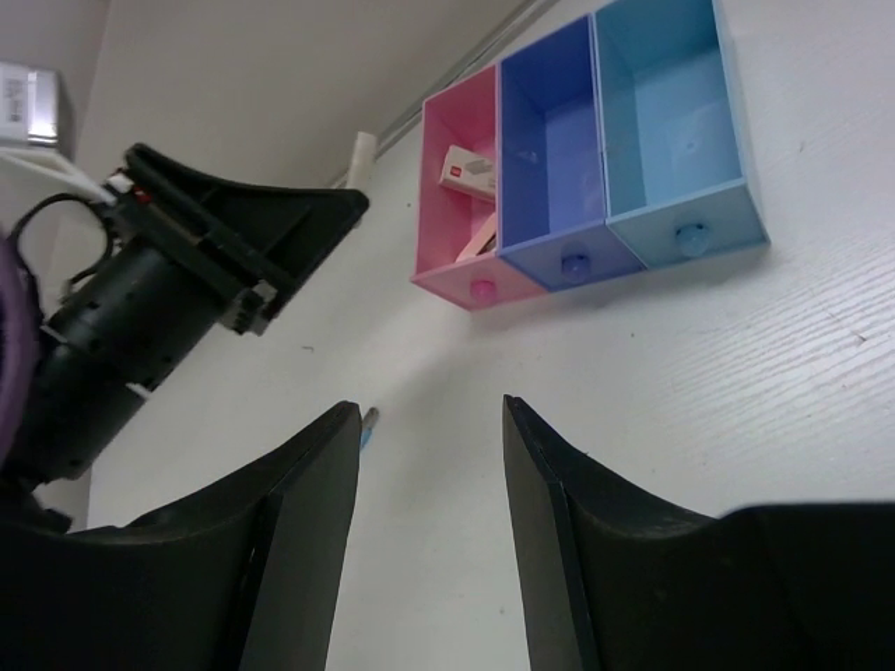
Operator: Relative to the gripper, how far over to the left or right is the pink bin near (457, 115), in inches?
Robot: Looks like 0.5 in right.
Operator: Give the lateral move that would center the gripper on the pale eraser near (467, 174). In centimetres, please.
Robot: Estimate: 2.1 cm right.
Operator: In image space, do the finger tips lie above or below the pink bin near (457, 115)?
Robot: The finger tips appear below the pink bin near (457, 115) in the picture.
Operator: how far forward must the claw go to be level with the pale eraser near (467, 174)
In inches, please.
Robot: That'd be 12.0 in.
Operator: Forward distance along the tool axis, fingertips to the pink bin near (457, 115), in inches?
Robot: That'd be 14.2 in.
